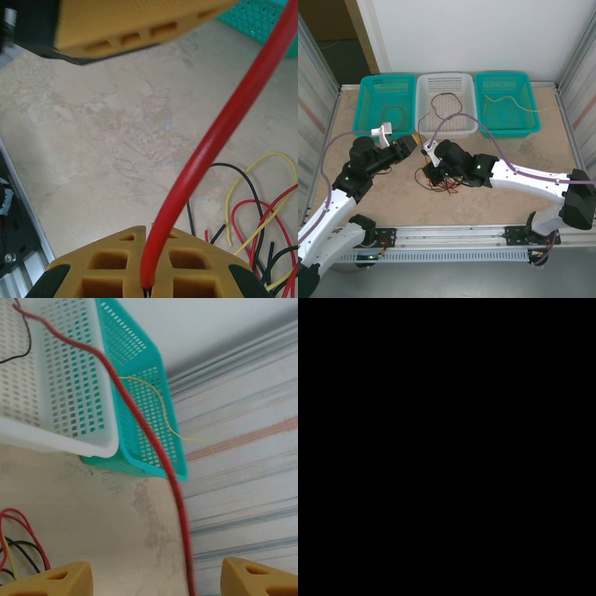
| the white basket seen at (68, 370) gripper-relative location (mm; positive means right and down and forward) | [-131, -20, 381] |
